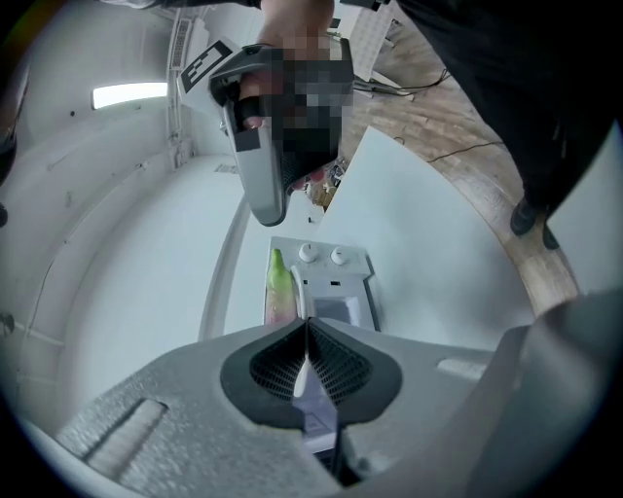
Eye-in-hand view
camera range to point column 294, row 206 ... 2.435 meters.
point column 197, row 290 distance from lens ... 1.035 meters.
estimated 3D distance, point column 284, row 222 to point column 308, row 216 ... 0.457 meters.
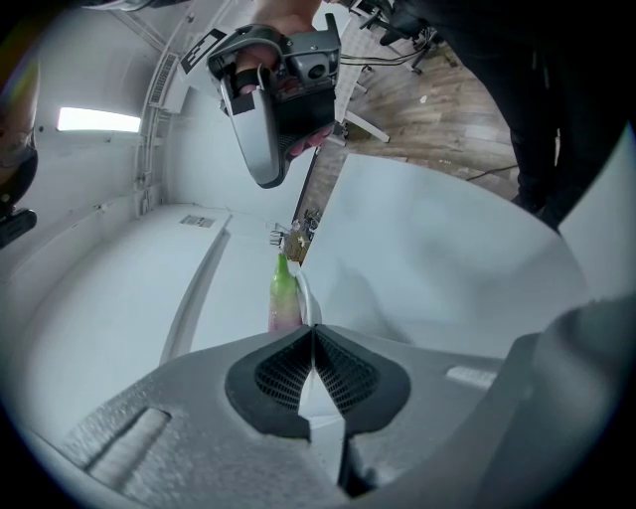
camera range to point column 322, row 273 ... 0.298 meters.
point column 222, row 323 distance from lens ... 1.165 meters.
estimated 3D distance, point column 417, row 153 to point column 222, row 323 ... 2.138 meters.
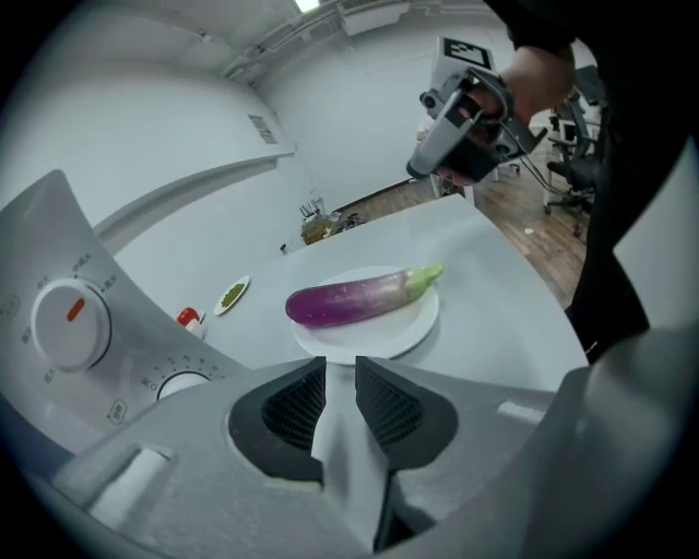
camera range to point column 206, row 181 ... 1.104 meters.
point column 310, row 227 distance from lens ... 2.350 meters.
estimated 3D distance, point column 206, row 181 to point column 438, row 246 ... 1.832 meters.
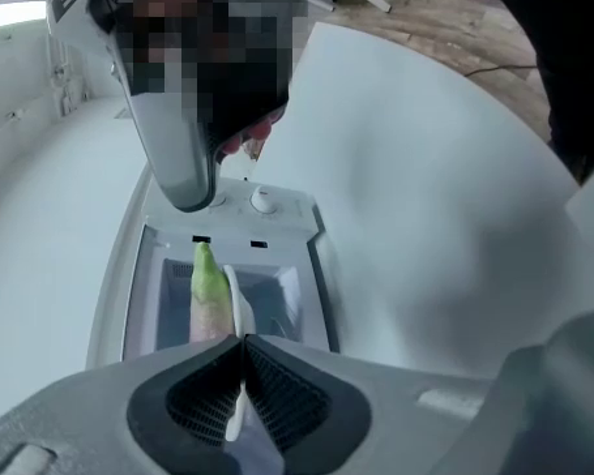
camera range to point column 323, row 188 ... 0.331 meters.
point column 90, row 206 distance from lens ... 0.948 meters.
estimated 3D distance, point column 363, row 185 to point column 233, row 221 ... 0.177 meters.
